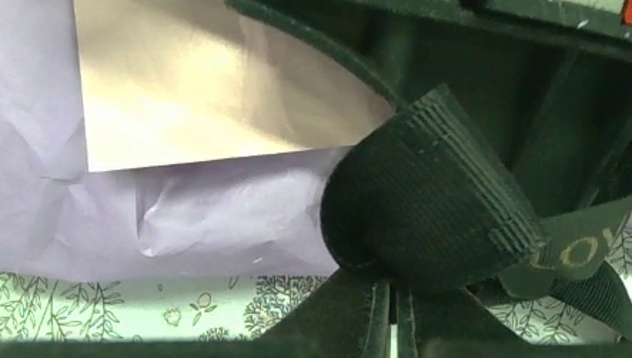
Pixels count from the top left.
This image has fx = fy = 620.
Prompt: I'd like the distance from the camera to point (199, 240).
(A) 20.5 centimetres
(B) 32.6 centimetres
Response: A

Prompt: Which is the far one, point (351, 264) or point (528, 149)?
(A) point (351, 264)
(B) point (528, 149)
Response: B

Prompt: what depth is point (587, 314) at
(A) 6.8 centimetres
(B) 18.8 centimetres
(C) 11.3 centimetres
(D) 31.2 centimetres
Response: B

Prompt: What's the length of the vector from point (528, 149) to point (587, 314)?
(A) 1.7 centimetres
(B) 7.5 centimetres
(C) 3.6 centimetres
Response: B

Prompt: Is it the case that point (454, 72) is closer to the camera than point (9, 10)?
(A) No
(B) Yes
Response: B

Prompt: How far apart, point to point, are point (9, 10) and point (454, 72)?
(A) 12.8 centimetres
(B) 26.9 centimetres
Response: A

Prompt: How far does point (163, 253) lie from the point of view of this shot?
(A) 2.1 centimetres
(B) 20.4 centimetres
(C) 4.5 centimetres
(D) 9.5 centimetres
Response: B

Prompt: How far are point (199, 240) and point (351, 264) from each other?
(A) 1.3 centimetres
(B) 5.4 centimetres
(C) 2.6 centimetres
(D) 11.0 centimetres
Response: D

